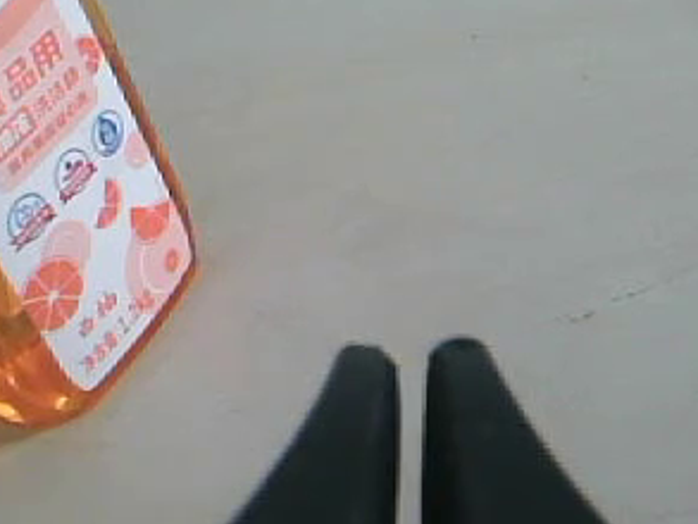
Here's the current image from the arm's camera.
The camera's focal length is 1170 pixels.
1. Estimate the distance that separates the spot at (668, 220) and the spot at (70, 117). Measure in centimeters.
~18.1 cm
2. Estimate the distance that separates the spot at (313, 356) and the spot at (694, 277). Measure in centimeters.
~11.5 cm
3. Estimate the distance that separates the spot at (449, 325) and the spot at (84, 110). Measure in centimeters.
~12.3 cm
